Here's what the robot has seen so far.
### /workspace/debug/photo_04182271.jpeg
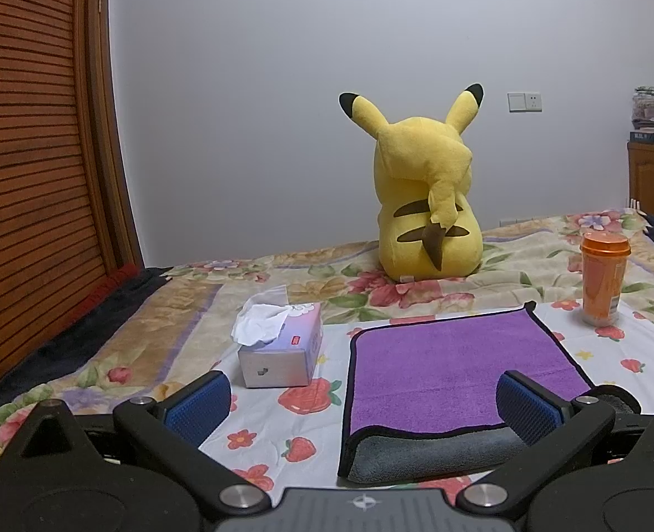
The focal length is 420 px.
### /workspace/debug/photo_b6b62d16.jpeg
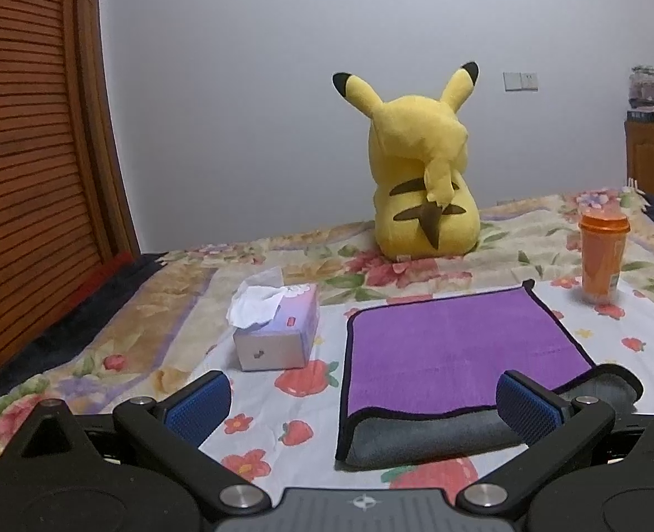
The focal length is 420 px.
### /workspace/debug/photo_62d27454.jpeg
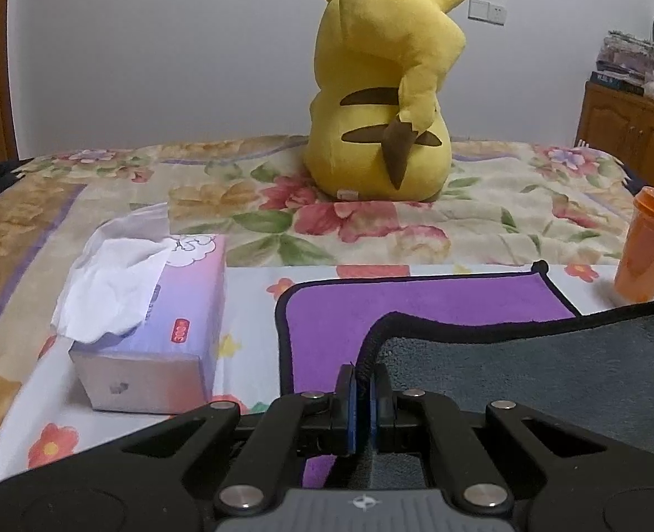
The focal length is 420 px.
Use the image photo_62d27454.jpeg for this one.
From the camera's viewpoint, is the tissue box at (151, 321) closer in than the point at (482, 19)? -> Yes.
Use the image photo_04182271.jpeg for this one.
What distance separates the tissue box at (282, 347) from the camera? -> About 0.510 metres.
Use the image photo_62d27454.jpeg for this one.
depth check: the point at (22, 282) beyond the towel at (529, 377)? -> Yes.
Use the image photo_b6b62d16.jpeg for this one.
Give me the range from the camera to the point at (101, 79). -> About 1.682 metres.
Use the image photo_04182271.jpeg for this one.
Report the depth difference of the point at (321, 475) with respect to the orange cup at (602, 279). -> About -0.146 metres.
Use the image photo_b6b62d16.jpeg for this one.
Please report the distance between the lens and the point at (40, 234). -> About 0.707 metres.
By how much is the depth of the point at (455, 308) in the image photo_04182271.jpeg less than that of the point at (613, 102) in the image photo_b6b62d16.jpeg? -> 0.845 metres.
